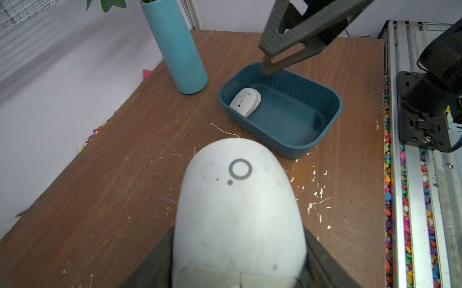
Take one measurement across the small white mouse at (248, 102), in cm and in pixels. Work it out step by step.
True size ≈ 5.9 cm
Edge pixels: (237, 94), (256, 108)
Size in the image = √((256 − 237)² + (108 − 94)²) = 24 px
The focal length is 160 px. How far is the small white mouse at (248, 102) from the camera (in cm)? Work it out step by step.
Depth = focal length × true size / size in the image = 160 × 5.9 / 24 = 39.3 cm
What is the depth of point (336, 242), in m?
0.257
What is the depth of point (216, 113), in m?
0.436
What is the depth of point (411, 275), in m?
0.228
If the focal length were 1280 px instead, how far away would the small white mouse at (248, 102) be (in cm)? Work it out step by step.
Depth = focal length × true size / size in the image = 1280 × 5.9 / 24 = 314.7 cm
